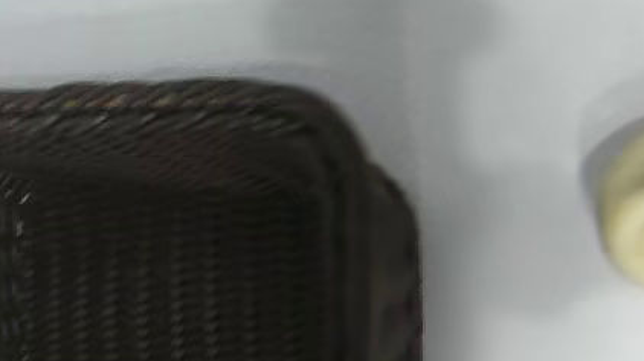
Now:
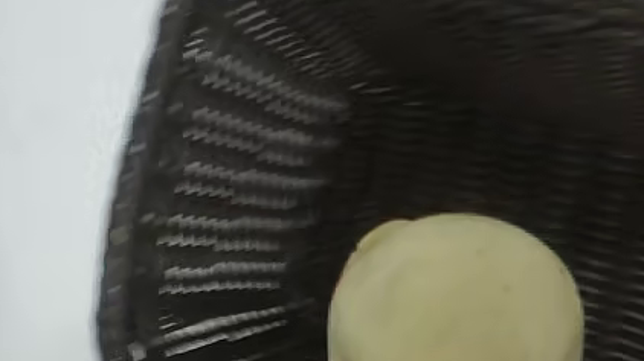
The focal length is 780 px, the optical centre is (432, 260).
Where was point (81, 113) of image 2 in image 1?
out of view
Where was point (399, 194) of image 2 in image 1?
[81, 286]
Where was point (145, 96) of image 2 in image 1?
out of view
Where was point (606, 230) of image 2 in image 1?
[249, 269]
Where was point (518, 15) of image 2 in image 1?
[13, 125]
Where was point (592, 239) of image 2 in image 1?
[241, 280]
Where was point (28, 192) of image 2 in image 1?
out of view
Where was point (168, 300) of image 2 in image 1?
out of view
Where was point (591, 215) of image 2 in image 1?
[234, 259]
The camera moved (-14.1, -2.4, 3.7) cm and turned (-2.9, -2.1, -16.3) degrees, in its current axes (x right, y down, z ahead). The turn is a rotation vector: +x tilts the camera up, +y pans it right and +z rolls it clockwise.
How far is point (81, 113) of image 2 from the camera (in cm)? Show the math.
In image 1: out of view, so can't triangulate
Depth by eye ≈ 46.9 cm
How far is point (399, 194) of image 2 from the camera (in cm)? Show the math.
In image 1: (81, 286)
Lens distortion: small
Without the rotation = (81, 286) rotated by (2.9, 2.1, 16.3) degrees = (126, 153)
Shift in x = 126 − 399 = -273 px
Pixels from centre = 126 − 432 = -306 px
Depth = (focal length × move right − pixels from centre × move ahead) ÷ shift = (780 × (-14.1) − (-306) × 3.7) ÷ (-273) = (-10998 − (-1132.2)) ÷ (-273) = -9865.8 ÷ (-273) = 36.1 cm
